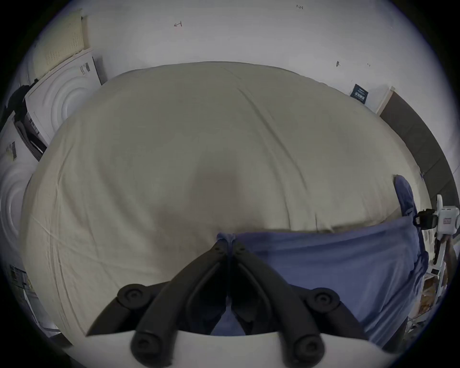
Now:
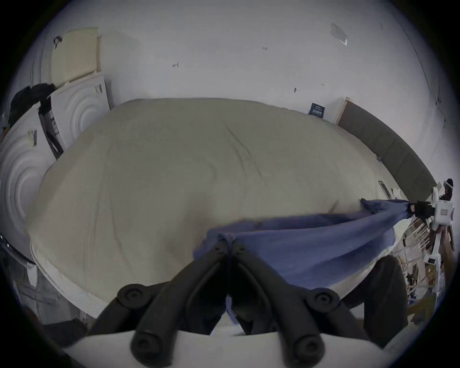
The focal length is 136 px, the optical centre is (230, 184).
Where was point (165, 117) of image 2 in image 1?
[148, 91]
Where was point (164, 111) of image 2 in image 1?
[153, 81]
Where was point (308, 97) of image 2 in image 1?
[352, 77]
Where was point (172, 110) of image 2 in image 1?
[164, 79]
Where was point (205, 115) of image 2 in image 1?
[212, 84]
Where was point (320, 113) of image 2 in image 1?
[362, 98]
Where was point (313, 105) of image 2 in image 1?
[356, 86]
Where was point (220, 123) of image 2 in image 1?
[236, 98]
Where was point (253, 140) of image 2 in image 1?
[303, 142]
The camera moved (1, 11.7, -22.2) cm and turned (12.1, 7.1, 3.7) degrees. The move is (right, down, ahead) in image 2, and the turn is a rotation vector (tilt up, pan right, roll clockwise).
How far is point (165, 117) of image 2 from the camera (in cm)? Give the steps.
Same point in image 1: (148, 91)
Lens distortion: too large to triangulate
Estimated depth ≈ 51.3 cm
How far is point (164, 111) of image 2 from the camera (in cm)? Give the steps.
Same point in image 1: (153, 81)
Lens distortion: too large to triangulate
Estimated depth ≈ 58.0 cm
